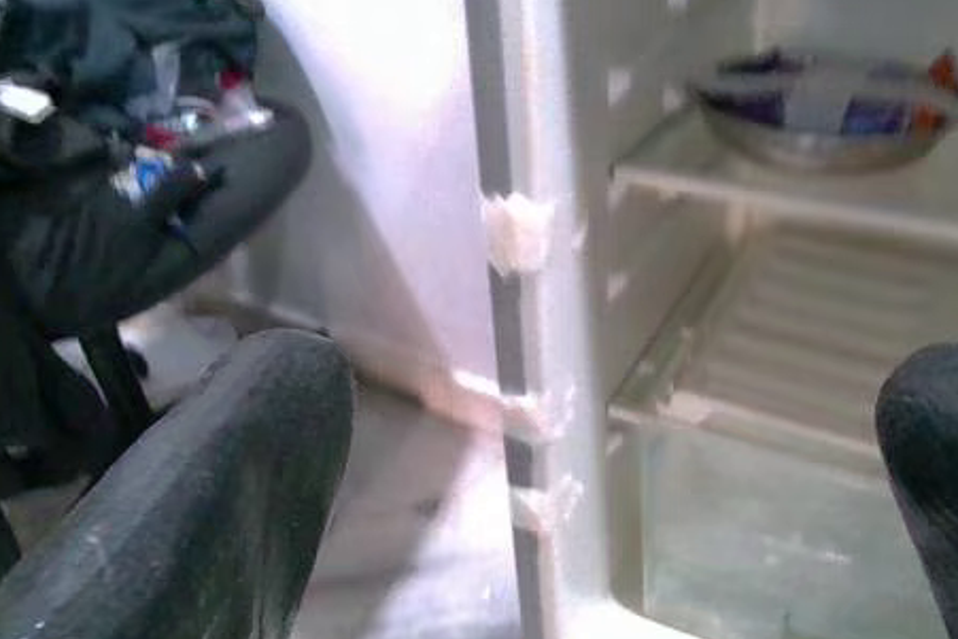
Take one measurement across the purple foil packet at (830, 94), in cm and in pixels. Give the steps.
Actual span ≈ 14.7 cm
Opposite edges: (706, 80), (953, 109)
Span in the image = √((953 − 706)² + (109 − 80)²) = 249 px
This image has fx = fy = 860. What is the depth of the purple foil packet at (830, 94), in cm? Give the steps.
Distance from the camera = focal length × actual span ÷ span in the image = 860 × 14.7 ÷ 249 = 50.8 cm
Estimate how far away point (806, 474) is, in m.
0.549
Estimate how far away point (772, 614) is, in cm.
64.9
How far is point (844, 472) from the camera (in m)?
0.531
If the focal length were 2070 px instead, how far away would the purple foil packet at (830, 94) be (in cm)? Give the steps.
Distance from the camera = focal length × actual span ÷ span in the image = 2070 × 14.7 ÷ 249 = 122.2 cm
